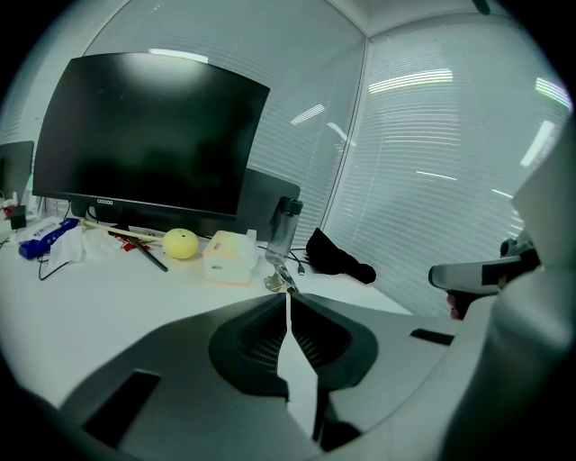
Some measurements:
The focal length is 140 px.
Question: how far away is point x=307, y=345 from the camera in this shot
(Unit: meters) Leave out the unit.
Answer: 0.084

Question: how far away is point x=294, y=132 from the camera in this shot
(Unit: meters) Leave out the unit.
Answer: 0.471

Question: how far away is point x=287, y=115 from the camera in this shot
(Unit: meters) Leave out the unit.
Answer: 0.431

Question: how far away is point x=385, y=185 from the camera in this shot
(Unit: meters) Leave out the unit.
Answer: 0.465

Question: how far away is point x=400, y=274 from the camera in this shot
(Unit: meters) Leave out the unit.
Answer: 0.382

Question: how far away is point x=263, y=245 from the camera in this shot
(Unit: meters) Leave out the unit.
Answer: 0.491

